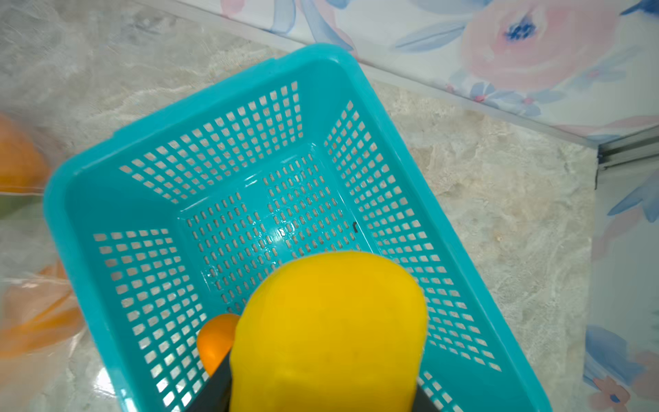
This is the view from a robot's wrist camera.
The camera is separated from the point at <564, 140> by 13.8 in.
Between the point at <301, 69> and the point at <183, 212>, the lens is nearest to the point at <301, 69>.
The segment joining the point at <462, 30> and the point at <301, 69> has a length of 8.0 in.
In camera coordinates, the point at <177, 312> has a depth of 8.5 in.
In camera coordinates, the point at <97, 75> has a depth of 11.2 in.
The depth at the point at <500, 117> is 13.4 in.
The point at <177, 312> and the point at <564, 140> sit about 22.0 in from each other.
